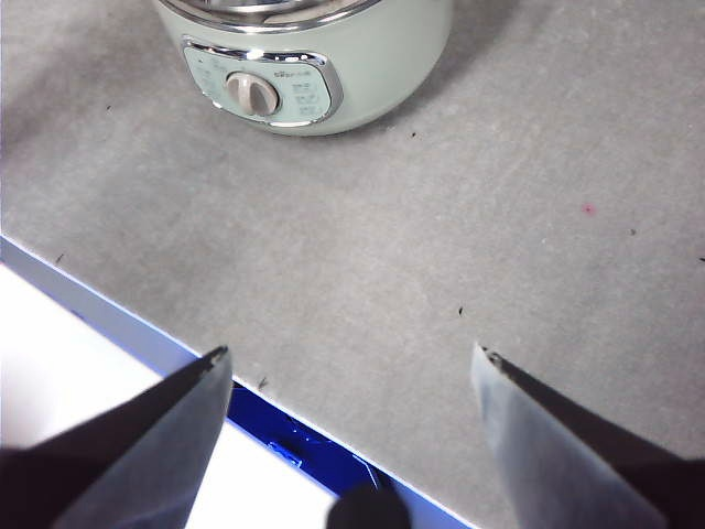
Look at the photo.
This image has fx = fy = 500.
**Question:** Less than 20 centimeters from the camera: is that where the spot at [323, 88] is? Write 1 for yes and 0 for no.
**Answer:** 0

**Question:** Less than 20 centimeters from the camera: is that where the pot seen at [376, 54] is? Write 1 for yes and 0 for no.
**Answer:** 0

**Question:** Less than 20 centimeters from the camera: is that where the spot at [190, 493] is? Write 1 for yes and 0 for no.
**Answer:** 1

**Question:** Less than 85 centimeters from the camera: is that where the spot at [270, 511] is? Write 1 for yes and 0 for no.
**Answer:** 1

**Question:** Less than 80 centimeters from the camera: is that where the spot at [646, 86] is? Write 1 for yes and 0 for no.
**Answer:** 1

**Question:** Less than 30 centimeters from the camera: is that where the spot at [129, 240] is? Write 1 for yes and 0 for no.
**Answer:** 0

